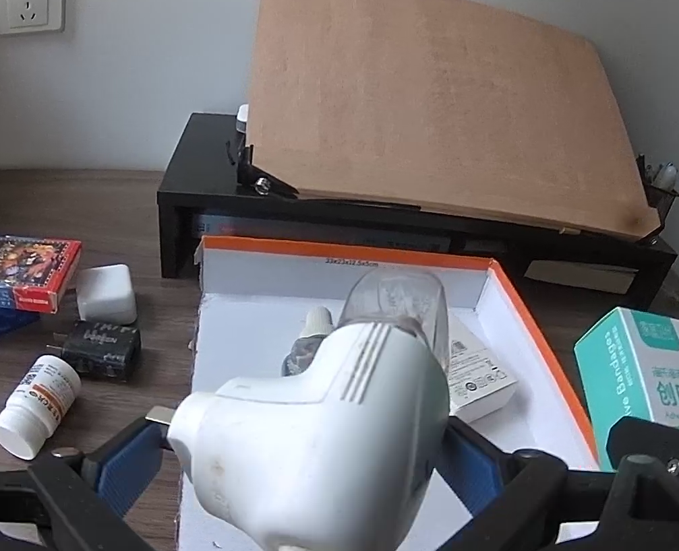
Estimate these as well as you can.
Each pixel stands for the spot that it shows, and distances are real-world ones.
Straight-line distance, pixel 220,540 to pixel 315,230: 226 mm.
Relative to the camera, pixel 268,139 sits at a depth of 364 mm.
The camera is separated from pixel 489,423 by 306 mm.
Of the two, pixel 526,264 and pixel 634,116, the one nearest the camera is pixel 526,264.
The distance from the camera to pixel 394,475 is 97 mm.
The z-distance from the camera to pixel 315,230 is 369 mm.
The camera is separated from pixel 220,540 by 215 mm.
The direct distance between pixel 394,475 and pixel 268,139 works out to 309 mm.
